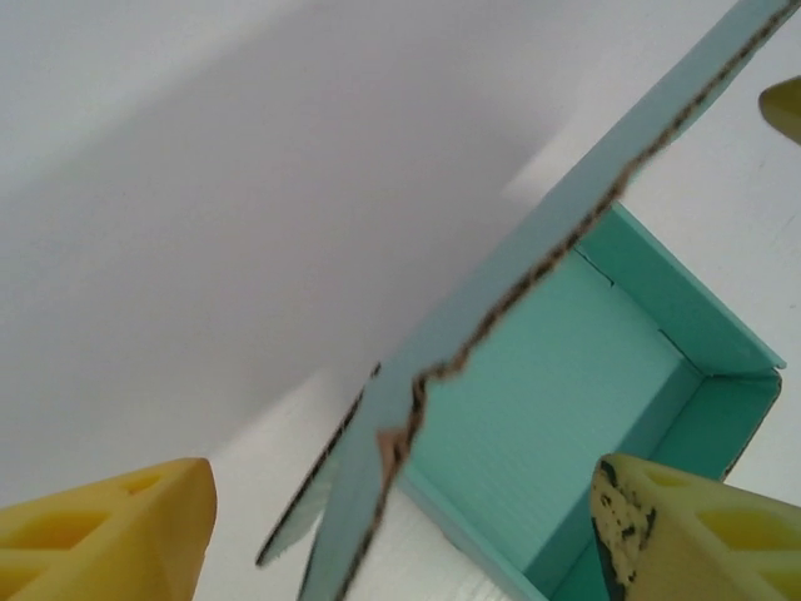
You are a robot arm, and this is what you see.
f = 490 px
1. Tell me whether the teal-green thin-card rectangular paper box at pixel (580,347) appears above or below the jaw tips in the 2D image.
Above.
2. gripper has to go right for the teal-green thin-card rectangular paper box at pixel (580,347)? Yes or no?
Yes.
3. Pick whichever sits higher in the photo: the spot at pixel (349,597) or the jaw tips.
The jaw tips.
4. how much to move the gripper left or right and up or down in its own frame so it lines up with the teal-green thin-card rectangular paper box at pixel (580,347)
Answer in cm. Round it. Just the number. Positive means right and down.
(9, 5)
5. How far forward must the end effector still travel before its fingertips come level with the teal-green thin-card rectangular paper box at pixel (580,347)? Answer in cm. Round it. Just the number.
14
